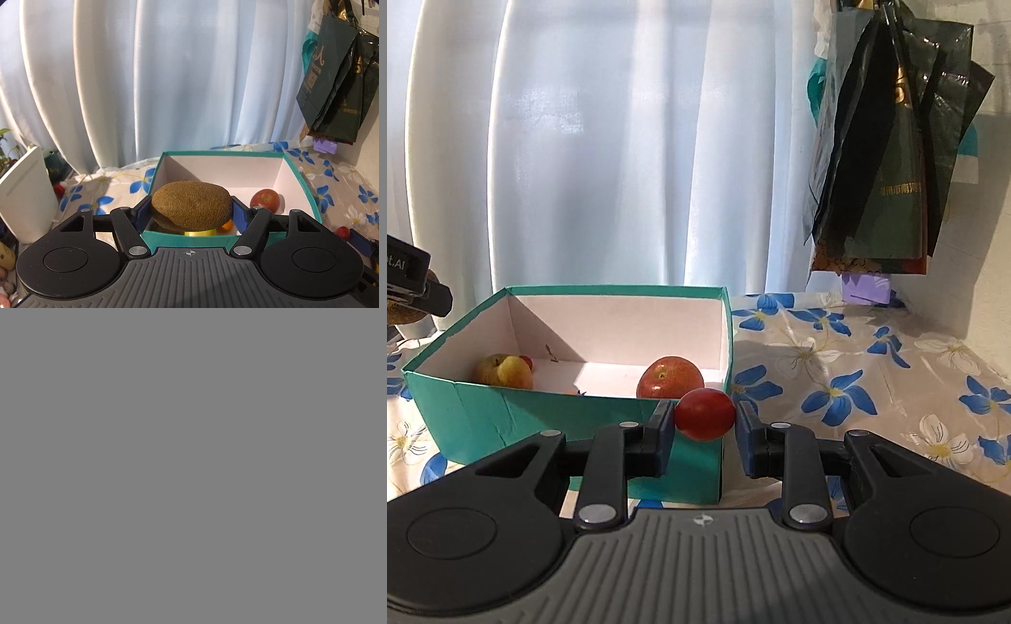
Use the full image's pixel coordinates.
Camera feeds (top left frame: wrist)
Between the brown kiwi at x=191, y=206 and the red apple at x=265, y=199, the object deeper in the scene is the red apple.
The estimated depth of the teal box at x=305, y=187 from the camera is 11 inches.
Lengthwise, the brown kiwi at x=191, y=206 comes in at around 2 inches.
